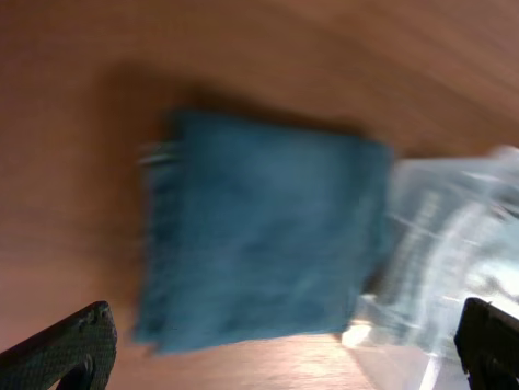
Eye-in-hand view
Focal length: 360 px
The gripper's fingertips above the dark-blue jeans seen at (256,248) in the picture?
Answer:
no
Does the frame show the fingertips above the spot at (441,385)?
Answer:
yes
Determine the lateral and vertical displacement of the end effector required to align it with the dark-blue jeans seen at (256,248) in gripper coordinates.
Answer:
1.1 inches left; 4.1 inches down
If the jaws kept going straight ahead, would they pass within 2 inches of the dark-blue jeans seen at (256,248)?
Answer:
no
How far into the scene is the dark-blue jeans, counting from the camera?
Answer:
12.0 inches
